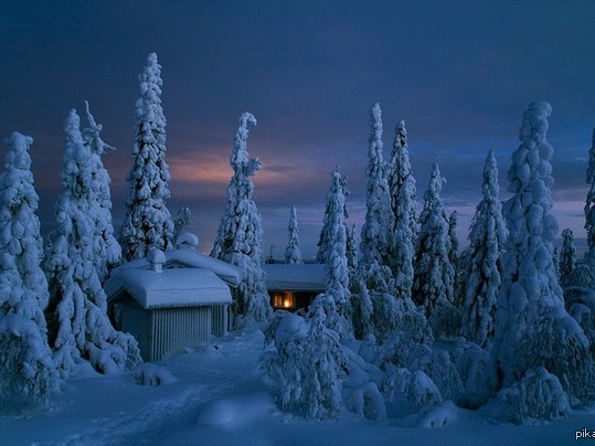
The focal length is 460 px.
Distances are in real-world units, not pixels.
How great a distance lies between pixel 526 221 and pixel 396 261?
22.2m

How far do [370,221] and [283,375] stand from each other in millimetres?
23193

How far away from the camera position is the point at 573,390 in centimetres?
1144

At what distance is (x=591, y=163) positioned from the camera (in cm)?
2736

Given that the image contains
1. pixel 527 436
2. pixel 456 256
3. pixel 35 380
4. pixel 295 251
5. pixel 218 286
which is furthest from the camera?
pixel 295 251

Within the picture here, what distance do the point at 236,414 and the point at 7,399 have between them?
22.6 ft

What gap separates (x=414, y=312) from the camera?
17.7 m

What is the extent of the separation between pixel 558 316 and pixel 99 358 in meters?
15.1

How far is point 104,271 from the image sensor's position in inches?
986

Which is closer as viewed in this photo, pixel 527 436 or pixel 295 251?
pixel 527 436

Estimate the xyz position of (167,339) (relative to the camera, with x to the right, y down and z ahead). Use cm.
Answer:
(-608, 544, 2140)

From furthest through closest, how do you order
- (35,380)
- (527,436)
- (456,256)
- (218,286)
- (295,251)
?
(295,251)
(456,256)
(218,286)
(35,380)
(527,436)

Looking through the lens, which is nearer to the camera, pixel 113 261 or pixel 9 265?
pixel 9 265

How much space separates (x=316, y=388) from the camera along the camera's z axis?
1165 centimetres

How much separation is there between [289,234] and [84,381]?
49.0m

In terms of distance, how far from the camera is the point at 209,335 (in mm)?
23141

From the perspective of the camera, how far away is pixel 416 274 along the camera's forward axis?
109ft

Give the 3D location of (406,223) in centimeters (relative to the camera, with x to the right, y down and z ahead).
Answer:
(852, 5, 3566)

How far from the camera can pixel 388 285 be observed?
31.1 metres

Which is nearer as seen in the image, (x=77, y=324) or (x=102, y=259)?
(x=77, y=324)

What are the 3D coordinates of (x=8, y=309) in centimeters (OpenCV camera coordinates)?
(-852, 255, 1352)

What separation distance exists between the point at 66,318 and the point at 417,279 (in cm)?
2402

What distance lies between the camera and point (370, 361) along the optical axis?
20.2 metres
